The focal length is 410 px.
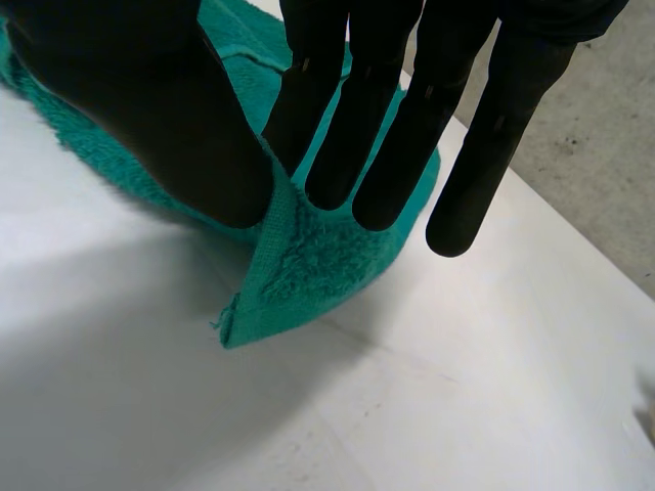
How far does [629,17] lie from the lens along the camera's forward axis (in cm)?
47.6

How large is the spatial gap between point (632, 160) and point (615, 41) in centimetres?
14.7

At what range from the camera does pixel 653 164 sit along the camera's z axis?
19.38 inches

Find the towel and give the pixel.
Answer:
(302, 277)

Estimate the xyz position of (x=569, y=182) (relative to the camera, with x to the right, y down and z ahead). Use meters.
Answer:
(0.337, -0.082, 0.549)

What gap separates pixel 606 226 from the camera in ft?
1.753

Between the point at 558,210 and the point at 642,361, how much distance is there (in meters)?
0.283

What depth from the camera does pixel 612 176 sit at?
51.9 cm

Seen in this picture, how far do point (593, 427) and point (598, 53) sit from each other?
0.478 metres

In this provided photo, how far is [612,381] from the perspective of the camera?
0.274 metres

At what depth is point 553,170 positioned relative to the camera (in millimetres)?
558

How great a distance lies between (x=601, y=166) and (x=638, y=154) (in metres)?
0.039

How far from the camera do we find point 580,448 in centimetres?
20.4

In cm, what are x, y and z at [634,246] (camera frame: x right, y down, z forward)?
(40.5, 0.5, 52.2)

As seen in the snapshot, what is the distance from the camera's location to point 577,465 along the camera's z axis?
194 millimetres
